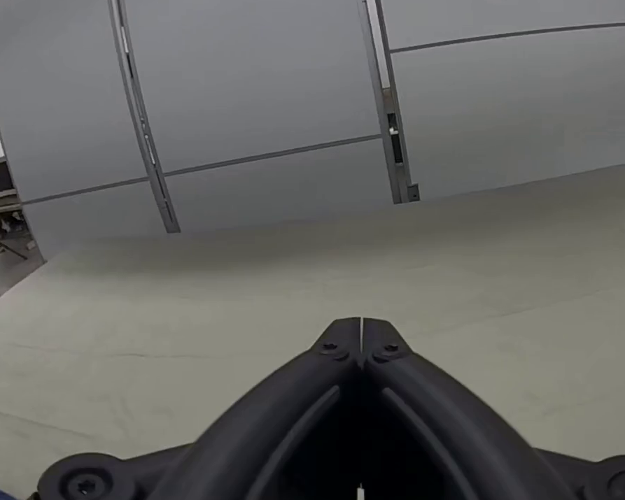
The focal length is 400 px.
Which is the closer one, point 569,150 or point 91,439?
point 91,439

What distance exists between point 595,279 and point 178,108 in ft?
4.90

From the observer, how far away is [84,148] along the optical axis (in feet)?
5.26

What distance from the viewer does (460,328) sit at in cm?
60.2

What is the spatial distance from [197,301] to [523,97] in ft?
4.21

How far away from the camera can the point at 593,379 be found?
42.8 cm

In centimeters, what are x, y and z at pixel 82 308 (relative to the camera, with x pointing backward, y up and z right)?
(-91.3, -17.2, -57.8)

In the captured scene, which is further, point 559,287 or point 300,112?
point 300,112

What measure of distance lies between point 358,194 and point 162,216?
2.820 ft

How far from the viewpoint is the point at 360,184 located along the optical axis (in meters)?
1.50

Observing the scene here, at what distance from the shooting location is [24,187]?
1763 mm

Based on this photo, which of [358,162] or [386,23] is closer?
[386,23]

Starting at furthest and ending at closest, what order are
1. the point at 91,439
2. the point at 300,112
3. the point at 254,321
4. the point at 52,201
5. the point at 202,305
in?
the point at 52,201
the point at 300,112
the point at 202,305
the point at 254,321
the point at 91,439

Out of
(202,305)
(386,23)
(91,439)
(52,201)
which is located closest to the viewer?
(91,439)

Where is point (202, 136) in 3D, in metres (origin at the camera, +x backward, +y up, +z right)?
(-1.504, 0.433, -0.444)

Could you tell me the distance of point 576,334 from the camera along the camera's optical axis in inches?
19.86

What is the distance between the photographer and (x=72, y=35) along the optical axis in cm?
137.0

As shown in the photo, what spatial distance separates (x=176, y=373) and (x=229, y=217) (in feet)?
3.47

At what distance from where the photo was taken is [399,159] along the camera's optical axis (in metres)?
1.44

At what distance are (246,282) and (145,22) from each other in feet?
3.81

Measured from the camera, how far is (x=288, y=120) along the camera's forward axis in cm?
142.5

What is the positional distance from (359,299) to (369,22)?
1016 millimetres

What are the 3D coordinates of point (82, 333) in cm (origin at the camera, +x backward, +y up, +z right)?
(-81.2, -20.9, -51.7)
